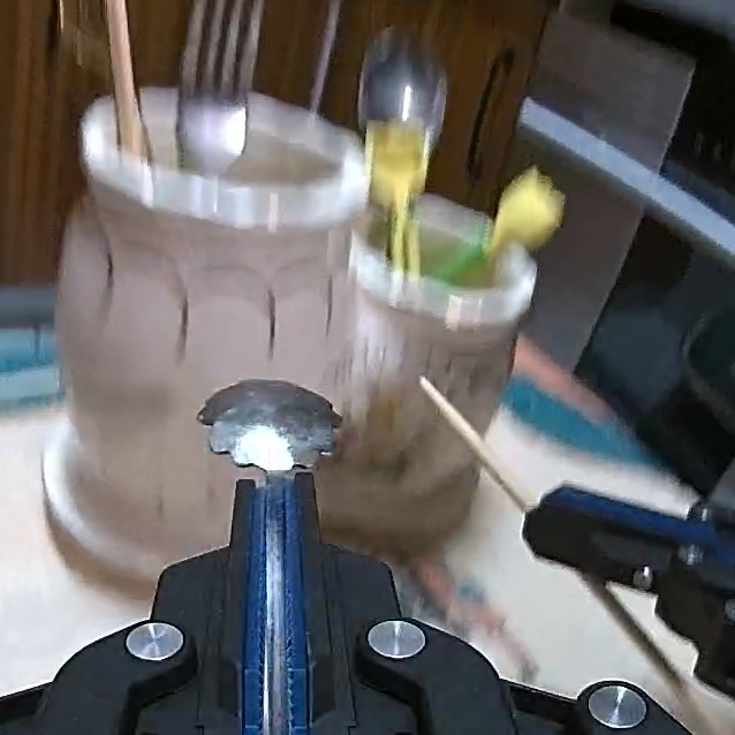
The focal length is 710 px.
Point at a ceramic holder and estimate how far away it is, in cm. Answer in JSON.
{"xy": [197, 287], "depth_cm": 18.1}
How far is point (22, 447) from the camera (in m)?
0.280
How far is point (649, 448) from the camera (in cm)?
59.1
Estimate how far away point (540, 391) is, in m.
0.399
